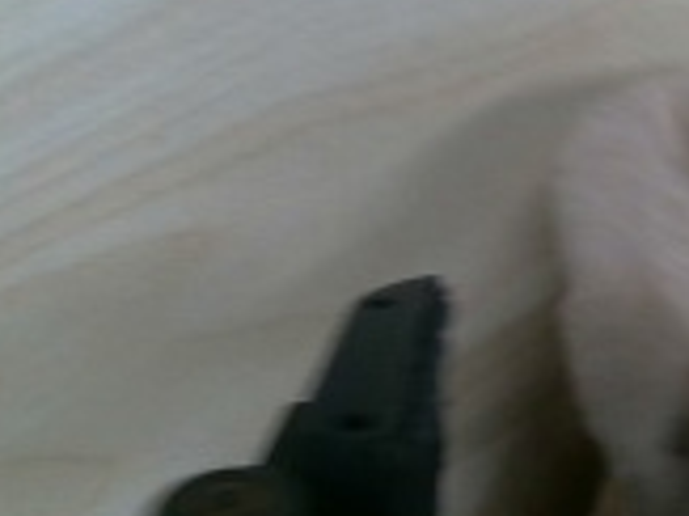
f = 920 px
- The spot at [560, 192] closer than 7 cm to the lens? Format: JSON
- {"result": false}
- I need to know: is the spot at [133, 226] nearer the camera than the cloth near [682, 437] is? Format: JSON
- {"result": false}
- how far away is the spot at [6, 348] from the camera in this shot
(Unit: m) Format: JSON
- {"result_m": 0.145}
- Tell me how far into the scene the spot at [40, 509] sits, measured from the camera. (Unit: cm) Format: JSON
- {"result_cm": 14.6}
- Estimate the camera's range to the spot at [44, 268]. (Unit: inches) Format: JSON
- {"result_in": 5.7}
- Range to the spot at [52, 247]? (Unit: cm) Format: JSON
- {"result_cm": 14.4}
